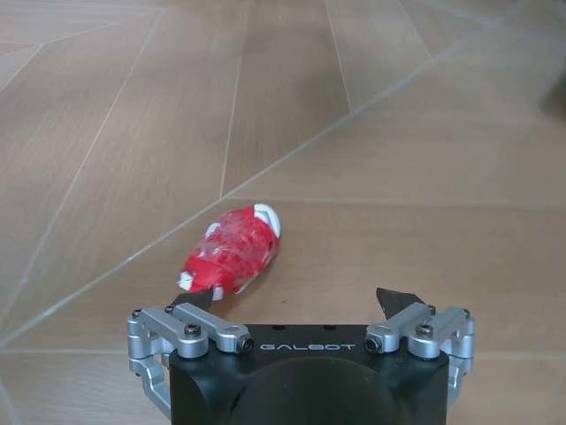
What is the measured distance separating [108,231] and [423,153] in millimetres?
318

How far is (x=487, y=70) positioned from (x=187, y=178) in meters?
0.442

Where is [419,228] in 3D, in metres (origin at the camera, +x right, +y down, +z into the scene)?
(0.124, 0.012, 0.304)

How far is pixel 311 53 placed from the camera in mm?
503

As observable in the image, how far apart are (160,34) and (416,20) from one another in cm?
42.5

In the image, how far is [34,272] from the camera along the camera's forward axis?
27.0cm

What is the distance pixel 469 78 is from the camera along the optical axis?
0.467 metres

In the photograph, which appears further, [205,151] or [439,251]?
[205,151]

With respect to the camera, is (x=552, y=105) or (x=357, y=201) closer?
(x=357, y=201)

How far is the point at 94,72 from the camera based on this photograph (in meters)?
0.462

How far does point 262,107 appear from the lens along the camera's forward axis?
16.37 inches

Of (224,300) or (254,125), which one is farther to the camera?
(254,125)

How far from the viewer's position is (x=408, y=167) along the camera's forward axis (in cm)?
35.3

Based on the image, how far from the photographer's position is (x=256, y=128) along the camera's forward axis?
1.276ft

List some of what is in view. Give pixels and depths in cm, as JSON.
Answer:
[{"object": "crushed red can", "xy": [231, 250], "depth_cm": 24.1}]

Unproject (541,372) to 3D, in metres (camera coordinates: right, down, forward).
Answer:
(0.175, 0.104, 0.229)

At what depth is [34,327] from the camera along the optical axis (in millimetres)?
242

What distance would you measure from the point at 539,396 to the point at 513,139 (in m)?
0.277
